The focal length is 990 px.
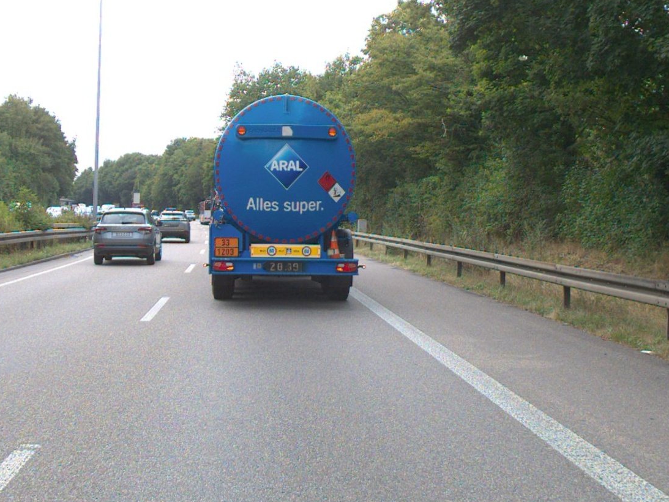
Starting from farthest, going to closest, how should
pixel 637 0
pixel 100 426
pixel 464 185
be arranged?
pixel 464 185 > pixel 637 0 > pixel 100 426

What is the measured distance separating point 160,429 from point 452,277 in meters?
17.6

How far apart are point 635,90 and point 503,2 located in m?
3.60

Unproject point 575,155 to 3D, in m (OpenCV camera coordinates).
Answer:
(7.56, -2.87, 31.55)

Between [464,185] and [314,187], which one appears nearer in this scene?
[314,187]

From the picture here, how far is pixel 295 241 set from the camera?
620 inches

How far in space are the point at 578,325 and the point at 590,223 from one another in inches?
475

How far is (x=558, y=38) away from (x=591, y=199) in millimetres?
6252

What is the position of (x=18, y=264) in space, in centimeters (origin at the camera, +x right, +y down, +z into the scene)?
(-860, 34, 2655)

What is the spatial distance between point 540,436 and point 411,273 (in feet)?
62.1

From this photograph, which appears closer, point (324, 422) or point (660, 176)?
point (324, 422)

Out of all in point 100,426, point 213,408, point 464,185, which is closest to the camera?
point 100,426

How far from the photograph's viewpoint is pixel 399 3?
186 feet

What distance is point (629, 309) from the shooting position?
15696 millimetres

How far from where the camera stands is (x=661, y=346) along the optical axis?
38.9 ft

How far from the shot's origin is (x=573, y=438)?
7.04 m

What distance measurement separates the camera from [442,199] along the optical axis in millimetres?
42576

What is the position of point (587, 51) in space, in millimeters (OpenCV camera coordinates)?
(5448, -4114, 21543)

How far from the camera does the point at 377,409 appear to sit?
25.7 ft

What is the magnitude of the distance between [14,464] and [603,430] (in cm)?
411

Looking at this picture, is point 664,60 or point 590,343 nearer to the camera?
point 590,343

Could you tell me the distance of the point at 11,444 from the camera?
6.38 metres

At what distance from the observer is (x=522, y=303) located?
57.5ft
